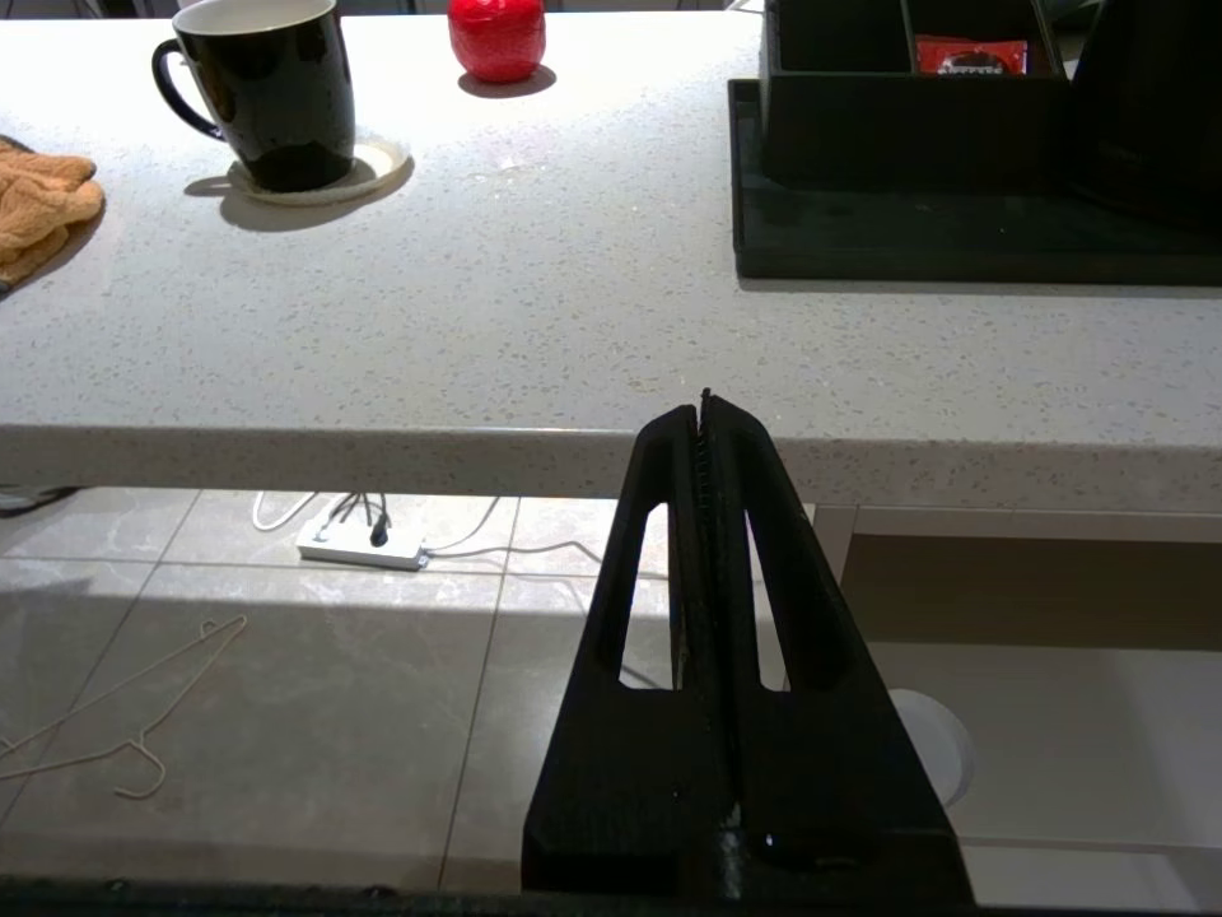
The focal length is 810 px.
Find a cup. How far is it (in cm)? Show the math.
Pixel: (276, 92)
Opposite edges: (205, 104), (350, 79)
Span in pixels = √((350 - 205)² + (104 - 79)²) = 147 px
Real span ≈ 8.3 cm
Distance from the camera = focal length · real span / span in pixels = 810 · 8.3 / 147 = 45.7 cm
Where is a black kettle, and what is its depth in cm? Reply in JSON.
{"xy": [1216, 101], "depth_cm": 39.1}
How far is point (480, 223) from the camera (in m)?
0.46
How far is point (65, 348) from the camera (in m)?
0.38
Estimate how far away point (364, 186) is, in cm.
48.8
